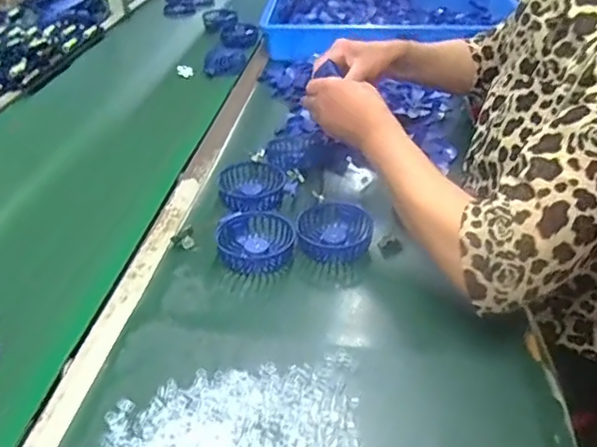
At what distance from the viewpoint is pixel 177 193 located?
761 mm

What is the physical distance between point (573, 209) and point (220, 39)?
997 millimetres

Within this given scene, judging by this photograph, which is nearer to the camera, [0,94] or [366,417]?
[366,417]

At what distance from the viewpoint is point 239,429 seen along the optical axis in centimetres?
44.8

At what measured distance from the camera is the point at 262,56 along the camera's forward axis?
1156 millimetres

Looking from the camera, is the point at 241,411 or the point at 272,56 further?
the point at 272,56

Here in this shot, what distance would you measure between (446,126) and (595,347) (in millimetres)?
407

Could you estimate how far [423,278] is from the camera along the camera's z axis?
2.047 ft

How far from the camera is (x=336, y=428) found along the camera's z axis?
1.499ft

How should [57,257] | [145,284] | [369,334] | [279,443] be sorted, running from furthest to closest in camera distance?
[57,257] > [145,284] > [369,334] > [279,443]

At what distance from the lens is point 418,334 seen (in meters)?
0.56

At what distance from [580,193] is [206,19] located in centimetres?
109.9

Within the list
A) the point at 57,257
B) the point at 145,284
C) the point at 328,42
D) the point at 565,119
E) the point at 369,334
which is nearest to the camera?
the point at 565,119

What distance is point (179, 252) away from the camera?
64.3 centimetres

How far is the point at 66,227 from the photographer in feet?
3.38

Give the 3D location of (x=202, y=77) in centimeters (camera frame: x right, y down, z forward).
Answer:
(-19.6, -29.7, 113.1)

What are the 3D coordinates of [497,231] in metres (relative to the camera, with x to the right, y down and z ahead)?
(0.173, 0.007, 0.484)

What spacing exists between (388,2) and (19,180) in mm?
907

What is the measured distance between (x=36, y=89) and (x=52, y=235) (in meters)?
0.28

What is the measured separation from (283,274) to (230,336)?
109mm

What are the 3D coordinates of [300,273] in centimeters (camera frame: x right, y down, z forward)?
(0.3, 5.6, 62.2)

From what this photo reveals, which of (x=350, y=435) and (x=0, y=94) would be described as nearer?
(x=350, y=435)

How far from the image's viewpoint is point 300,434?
44.9 centimetres
